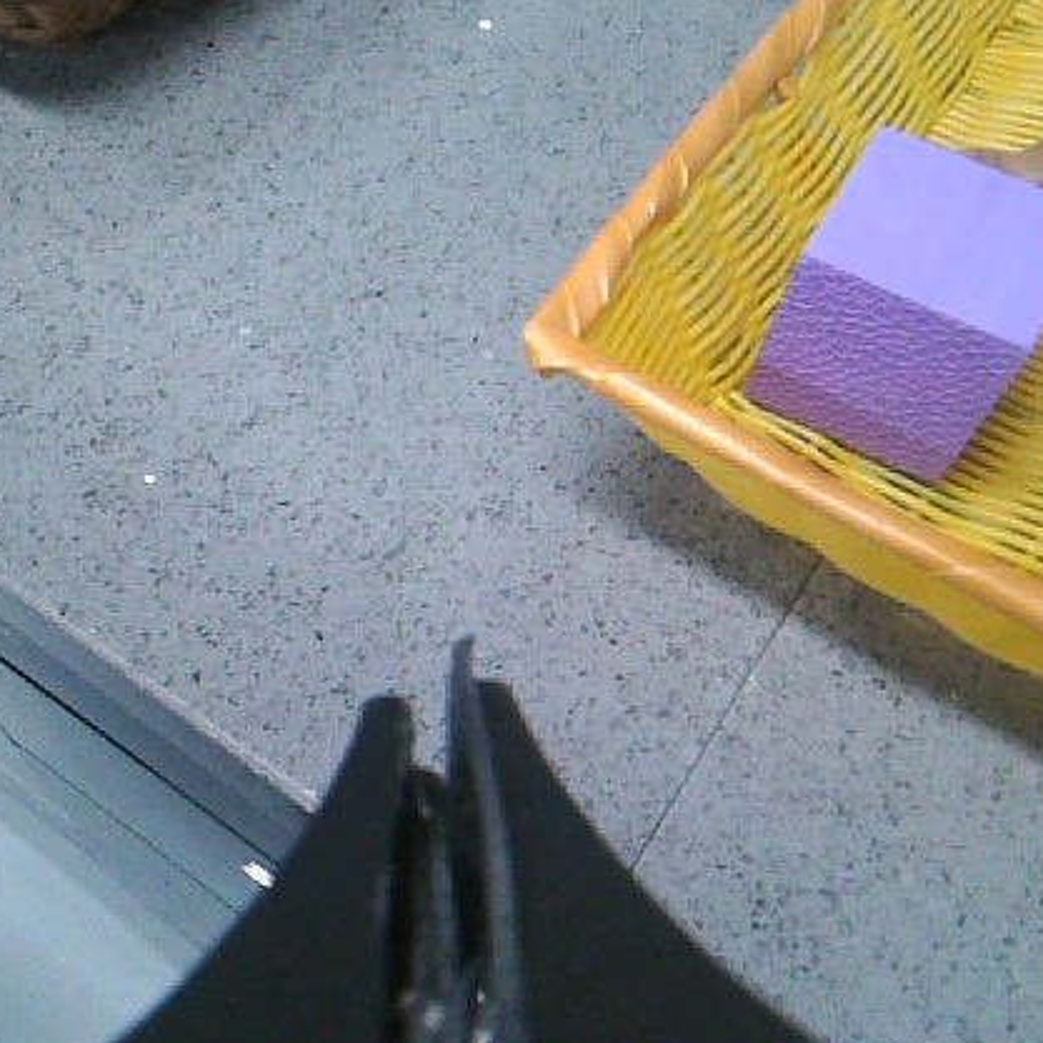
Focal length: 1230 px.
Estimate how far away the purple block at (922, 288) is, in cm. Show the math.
Physical span ≈ 8.1 cm
Opposite edges: (853, 445), (979, 164)
Span in the image = √((979 − 853)² + (445 − 164)²) = 308 px
Depth = focal length × physical span / span in the image = 1230 × 8.1 / 308 = 32.3 cm
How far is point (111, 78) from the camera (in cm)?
47.8
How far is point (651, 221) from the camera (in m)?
0.330
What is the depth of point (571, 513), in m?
0.362
